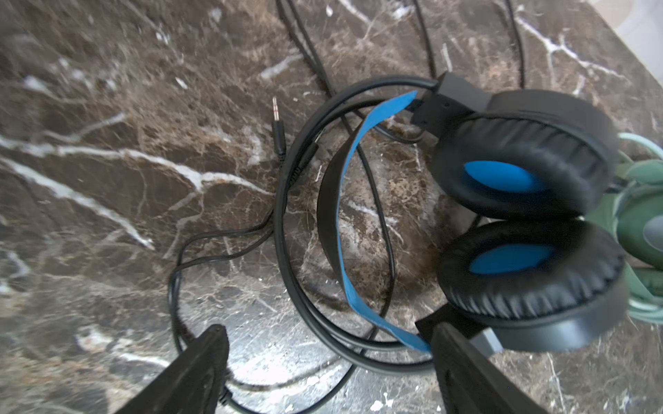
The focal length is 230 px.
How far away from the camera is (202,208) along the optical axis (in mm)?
150

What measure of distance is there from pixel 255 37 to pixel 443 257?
0.212 m

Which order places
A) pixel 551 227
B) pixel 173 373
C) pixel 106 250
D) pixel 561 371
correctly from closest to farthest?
1. pixel 173 373
2. pixel 106 250
3. pixel 551 227
4. pixel 561 371

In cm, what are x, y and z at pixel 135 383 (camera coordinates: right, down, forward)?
(-11.5, 9.8, 13.8)

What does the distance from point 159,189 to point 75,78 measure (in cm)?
7.0

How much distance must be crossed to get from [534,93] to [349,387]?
0.230 m

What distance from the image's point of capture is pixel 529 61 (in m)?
0.257

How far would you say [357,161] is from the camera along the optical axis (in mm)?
187

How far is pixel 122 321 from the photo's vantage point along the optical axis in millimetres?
136

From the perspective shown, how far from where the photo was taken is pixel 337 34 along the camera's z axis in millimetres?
182

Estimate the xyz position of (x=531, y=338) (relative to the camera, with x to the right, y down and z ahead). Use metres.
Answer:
(0.116, 0.070, 0.132)

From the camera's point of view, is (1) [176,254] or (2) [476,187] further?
(2) [476,187]

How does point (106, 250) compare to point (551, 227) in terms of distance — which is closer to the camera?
point (106, 250)

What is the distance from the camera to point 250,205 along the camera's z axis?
16.0 cm

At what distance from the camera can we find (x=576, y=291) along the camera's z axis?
11.9cm

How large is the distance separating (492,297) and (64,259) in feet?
0.804

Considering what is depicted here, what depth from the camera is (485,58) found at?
234mm

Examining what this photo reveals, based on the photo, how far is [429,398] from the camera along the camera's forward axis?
0.209 m

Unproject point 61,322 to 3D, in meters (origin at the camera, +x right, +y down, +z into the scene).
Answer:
(-0.147, 0.060, 0.128)

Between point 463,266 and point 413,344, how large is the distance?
0.068 meters

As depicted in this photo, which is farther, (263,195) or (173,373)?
(263,195)

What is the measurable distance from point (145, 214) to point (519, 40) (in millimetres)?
377

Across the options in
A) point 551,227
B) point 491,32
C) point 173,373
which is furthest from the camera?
point 491,32
